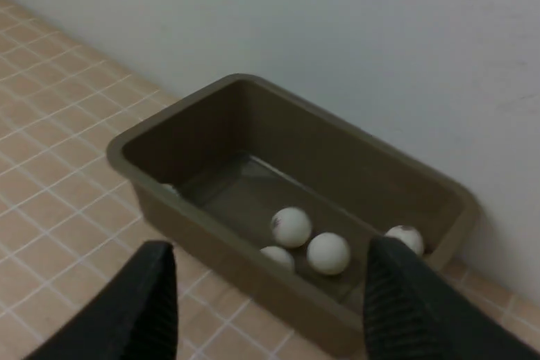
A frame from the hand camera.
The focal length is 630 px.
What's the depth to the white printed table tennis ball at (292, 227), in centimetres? 61.2
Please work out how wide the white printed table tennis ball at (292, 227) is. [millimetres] 38
